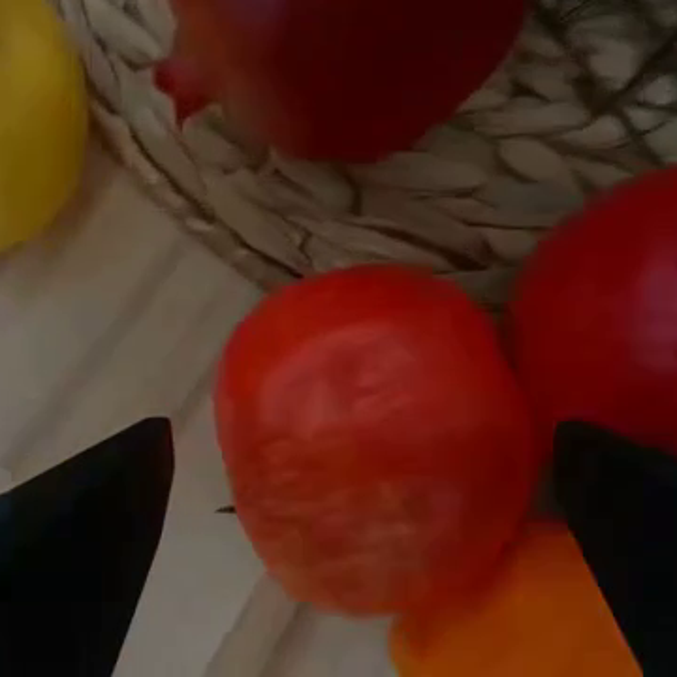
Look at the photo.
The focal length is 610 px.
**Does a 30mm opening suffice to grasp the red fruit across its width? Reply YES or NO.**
NO

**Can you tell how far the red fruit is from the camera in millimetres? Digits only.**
110

